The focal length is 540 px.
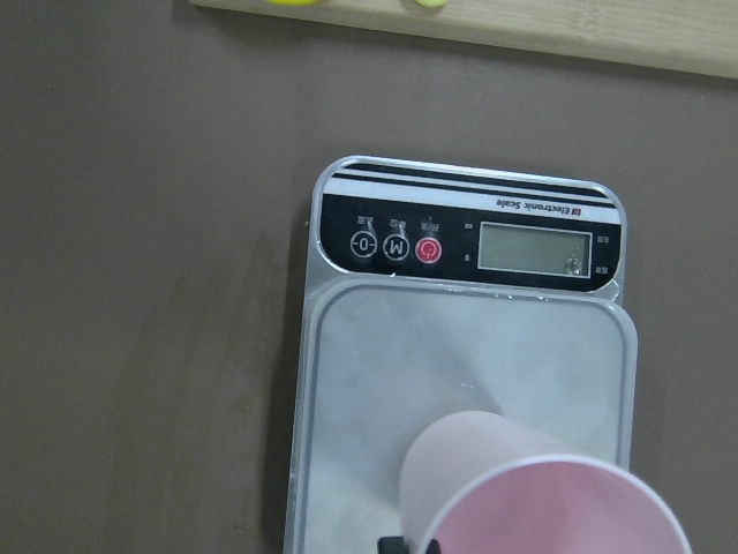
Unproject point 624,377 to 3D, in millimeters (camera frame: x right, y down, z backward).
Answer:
(111, 43, -234)

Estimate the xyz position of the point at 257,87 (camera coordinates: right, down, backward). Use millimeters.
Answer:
(-52, -89, -249)

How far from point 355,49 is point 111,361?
7.20 inches

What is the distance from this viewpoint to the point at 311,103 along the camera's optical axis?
252 mm

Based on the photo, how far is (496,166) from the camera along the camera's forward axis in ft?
0.871

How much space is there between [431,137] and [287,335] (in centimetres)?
11.7

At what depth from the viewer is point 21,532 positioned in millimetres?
232

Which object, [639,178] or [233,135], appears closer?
[233,135]

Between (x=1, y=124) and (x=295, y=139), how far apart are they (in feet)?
0.418

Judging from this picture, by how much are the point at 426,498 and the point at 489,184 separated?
0.138m

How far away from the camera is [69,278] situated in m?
0.236

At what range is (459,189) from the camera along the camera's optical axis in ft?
0.789

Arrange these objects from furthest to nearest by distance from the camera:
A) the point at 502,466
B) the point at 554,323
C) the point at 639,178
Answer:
the point at 639,178 > the point at 554,323 > the point at 502,466

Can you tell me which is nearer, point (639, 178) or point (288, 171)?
point (288, 171)

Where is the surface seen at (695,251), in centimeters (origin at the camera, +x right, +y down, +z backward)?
(17.2, -1.5, -28.1)

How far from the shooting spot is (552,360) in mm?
229

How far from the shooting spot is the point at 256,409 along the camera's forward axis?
0.247m

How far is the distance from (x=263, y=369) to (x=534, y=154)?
0.555 ft

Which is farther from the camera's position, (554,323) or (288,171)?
(288,171)

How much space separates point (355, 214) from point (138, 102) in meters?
0.111

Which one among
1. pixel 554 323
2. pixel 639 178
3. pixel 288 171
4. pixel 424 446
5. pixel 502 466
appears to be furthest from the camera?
pixel 639 178

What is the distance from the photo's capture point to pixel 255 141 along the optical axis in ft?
0.815

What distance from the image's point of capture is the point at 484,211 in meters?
0.242
